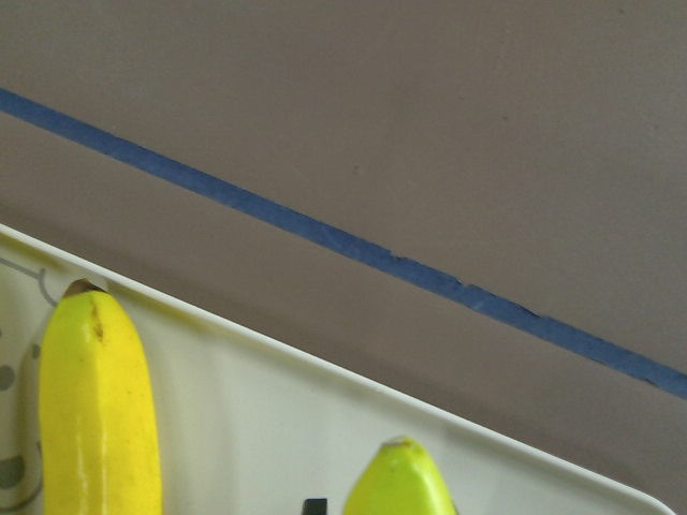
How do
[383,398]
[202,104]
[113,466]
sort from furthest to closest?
[202,104] > [383,398] > [113,466]

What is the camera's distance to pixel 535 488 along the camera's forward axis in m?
0.203

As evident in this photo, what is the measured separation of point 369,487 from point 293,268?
0.310 feet

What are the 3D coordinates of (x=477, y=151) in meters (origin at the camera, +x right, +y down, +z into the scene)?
(0.060, -0.049, 0.225)

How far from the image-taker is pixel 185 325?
21.4 centimetres

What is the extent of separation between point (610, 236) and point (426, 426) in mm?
115

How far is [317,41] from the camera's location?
0.233 m

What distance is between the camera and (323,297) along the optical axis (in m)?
0.217

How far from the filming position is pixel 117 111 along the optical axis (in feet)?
0.751

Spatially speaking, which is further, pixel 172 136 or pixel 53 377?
pixel 172 136

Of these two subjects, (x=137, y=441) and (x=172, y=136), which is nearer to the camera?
(x=137, y=441)

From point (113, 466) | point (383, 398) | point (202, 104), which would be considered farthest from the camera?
point (202, 104)

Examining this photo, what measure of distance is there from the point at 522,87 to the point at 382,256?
0.102 meters

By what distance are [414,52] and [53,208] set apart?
0.179 m

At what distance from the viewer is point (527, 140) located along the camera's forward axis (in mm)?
225

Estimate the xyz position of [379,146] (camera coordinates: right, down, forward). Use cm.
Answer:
(1.6, -5.1, 22.6)

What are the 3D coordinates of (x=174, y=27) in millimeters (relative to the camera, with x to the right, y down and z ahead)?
(-80, -110, 234)

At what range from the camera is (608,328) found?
8.42 inches

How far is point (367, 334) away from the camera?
0.214 metres

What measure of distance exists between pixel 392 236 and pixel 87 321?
12.7 centimetres

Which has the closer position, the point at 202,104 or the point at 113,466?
the point at 113,466

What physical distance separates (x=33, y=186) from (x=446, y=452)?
0.705ft

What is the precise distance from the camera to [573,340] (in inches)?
8.40
